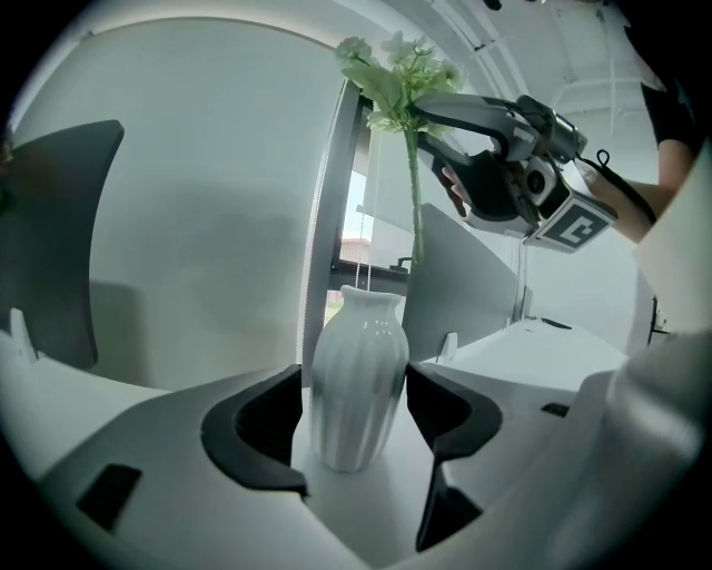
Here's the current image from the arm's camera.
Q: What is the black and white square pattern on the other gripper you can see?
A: A printed visual marker
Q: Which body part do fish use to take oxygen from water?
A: Fish use their gills to take oxygen from water.
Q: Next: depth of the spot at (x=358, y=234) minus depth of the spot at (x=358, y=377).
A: The spot at (x=358, y=234) is more remote from the camera than the spot at (x=358, y=377) by 44.5 cm.
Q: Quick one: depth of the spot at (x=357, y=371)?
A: The z-distance from the camera to the spot at (x=357, y=371) is 8.9 cm.
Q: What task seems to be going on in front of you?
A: Artificial-looking flowers are being put into a vase using two grippers.
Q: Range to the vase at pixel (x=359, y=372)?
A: The vase at pixel (x=359, y=372) lies at roughly 8.9 cm from the camera.
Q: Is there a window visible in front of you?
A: Yes, there is.
